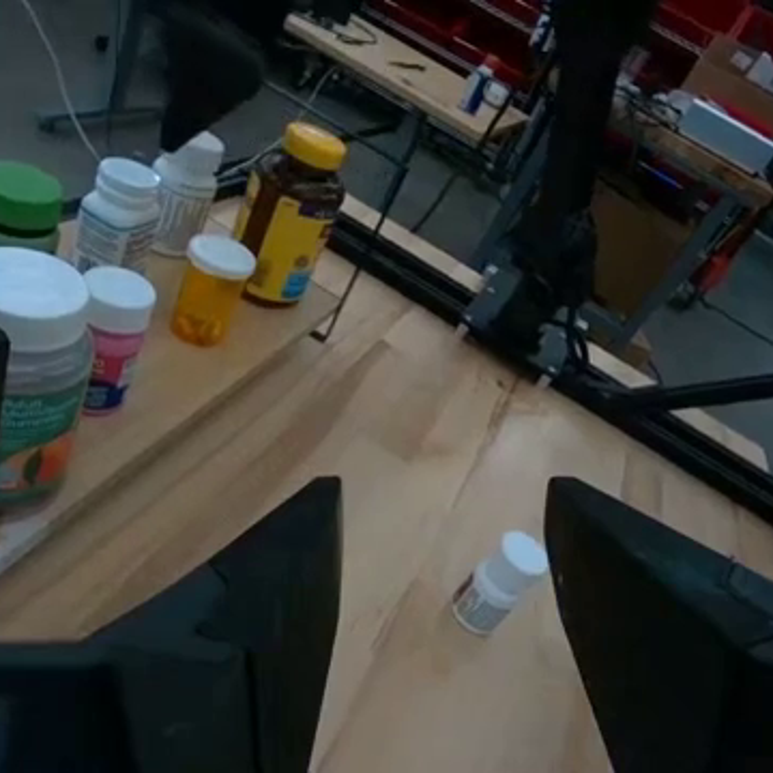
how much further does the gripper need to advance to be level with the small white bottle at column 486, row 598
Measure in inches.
Approximately 10.9 inches

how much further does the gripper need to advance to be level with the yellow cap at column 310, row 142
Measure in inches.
Approximately 16.9 inches

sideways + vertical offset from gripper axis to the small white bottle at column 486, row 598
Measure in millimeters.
Right by 51 millimeters; down by 220 millimeters

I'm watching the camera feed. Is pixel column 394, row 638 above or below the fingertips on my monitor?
Below

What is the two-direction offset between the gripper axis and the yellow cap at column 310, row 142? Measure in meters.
Left by 0.068 meters; up by 0.054 meters

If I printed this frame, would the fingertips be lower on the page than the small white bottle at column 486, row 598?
No

